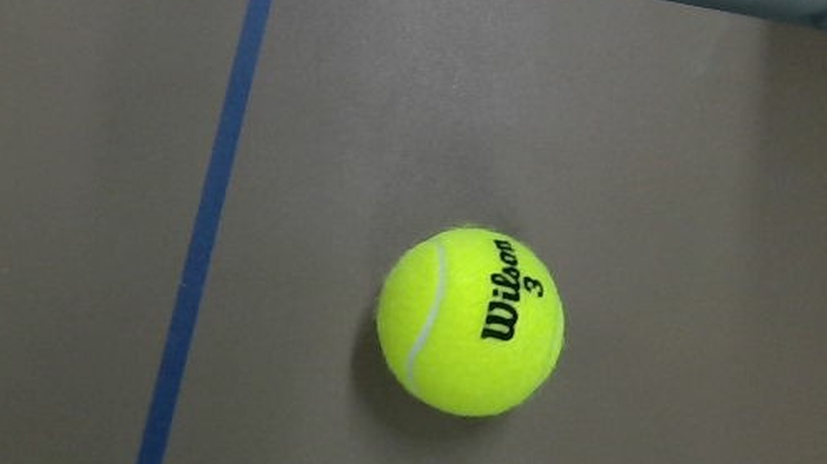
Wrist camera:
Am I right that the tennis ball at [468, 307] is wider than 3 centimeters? yes
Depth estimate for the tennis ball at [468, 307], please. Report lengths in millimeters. 263
